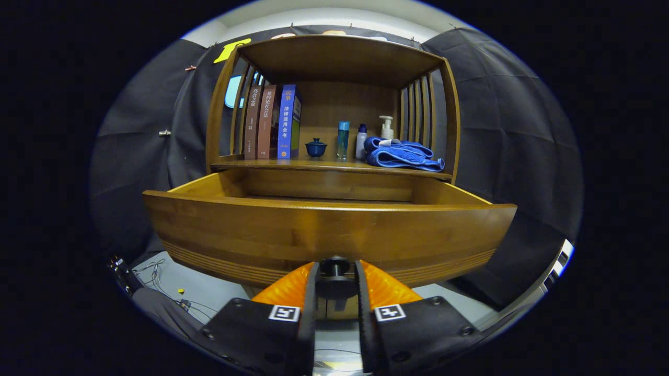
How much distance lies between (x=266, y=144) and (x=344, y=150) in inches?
9.91

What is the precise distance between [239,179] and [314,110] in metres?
0.42

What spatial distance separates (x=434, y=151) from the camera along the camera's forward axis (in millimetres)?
399

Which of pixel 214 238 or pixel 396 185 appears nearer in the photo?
pixel 214 238

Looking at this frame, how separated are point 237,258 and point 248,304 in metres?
0.10

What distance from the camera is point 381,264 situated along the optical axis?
0.508ft

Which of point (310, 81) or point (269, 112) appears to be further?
point (310, 81)

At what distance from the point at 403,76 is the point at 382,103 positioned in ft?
0.57

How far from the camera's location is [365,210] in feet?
0.45

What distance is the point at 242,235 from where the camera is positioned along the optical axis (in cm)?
14.0

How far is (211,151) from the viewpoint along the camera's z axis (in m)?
0.28

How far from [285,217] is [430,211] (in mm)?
131

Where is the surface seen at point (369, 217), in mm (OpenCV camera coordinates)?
(25, 22, 140)

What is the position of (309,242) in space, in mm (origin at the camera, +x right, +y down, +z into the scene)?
(-25, 47, 143)

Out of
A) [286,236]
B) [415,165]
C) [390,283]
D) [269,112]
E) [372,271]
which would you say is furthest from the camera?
[269,112]

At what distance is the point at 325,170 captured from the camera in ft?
1.01

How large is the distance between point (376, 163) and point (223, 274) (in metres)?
0.36

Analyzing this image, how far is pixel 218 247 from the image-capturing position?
0.14m

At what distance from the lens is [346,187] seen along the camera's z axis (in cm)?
38.0

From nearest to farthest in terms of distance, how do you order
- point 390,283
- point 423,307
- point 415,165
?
point 423,307
point 390,283
point 415,165

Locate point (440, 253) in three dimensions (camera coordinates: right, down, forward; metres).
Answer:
(0.116, 0.076, 0.159)

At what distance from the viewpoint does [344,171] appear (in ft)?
1.00
